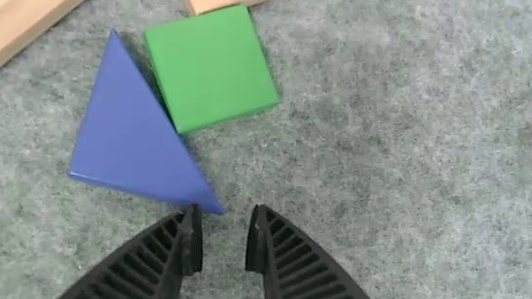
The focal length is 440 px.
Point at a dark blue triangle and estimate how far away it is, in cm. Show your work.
Location: (133, 135)
Endpoints: (74, 178), (169, 120)
Span in the image = sqrt((169 - 74)^2 + (178 - 120)^2) = 111 px
True span: about 3.3 cm
Depth = focal length * true span / span in the image = 440 * 3.3 / 111 = 13.1 cm
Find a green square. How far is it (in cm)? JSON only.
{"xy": [211, 66], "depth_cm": 14.3}
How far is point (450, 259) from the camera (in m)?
0.165
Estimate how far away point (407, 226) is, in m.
0.162
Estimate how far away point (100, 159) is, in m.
0.132
